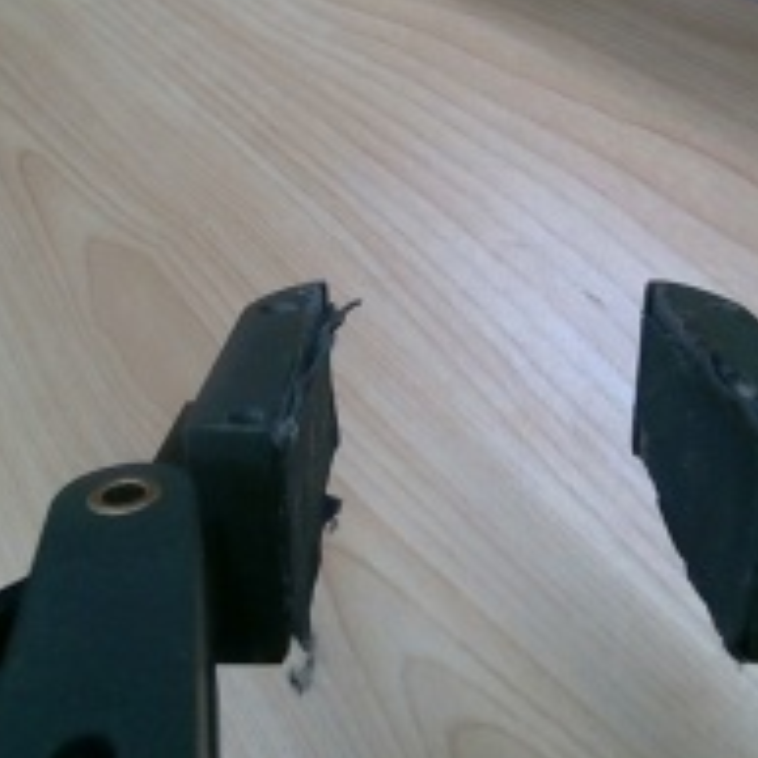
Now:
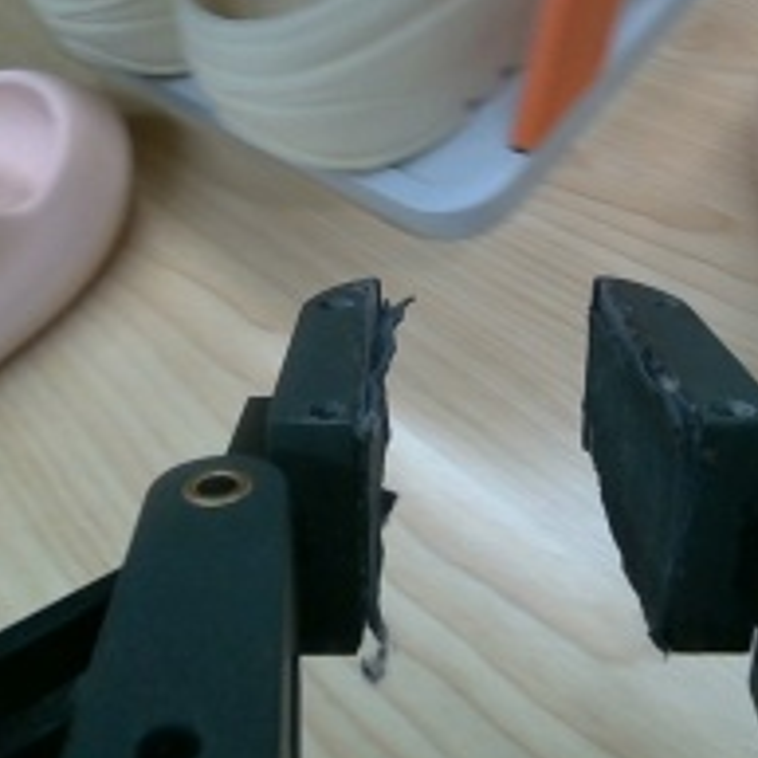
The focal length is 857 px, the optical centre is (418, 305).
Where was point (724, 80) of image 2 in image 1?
out of view
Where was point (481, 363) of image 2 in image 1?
out of view
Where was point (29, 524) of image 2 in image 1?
[495, 411]
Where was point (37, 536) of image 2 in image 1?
[509, 426]
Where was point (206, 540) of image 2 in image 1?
on the gripper
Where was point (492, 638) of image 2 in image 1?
out of view
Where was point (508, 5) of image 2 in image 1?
out of view
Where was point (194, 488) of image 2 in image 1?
on the gripper
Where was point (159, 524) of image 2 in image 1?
on the gripper
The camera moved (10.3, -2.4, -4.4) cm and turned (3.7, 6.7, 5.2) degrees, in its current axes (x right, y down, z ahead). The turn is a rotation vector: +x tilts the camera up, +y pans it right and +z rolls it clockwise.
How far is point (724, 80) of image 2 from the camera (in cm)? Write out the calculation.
Same point in image 1: out of view, so can't triangulate
Depth ≈ 25.2 cm
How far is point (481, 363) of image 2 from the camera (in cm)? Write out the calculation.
Same point in image 1: out of view, so can't triangulate
Depth ≈ 22.1 cm
